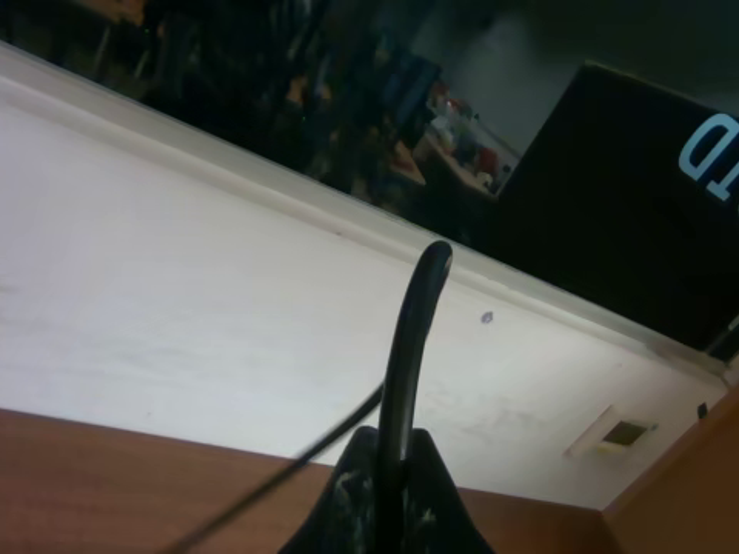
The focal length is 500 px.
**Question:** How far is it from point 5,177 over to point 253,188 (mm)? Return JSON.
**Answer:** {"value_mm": 216}

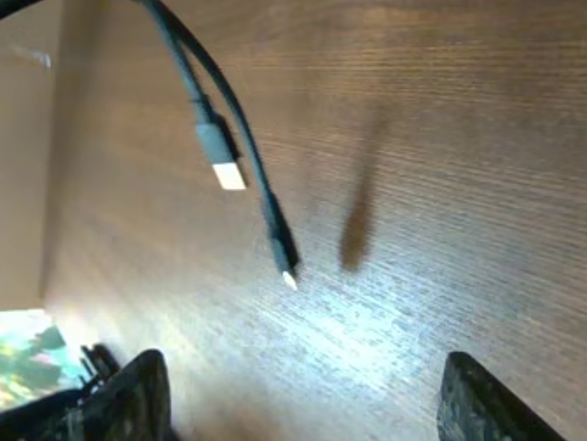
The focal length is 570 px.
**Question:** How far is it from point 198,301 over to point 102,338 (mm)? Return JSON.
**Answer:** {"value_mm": 266}

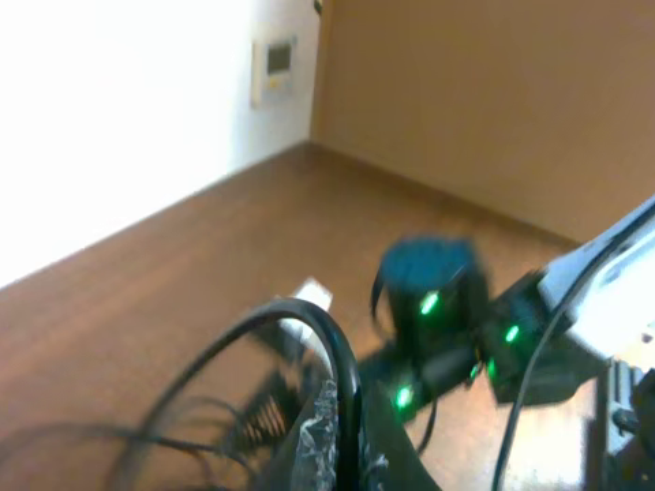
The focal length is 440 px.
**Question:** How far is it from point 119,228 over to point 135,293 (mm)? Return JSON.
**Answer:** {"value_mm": 160}

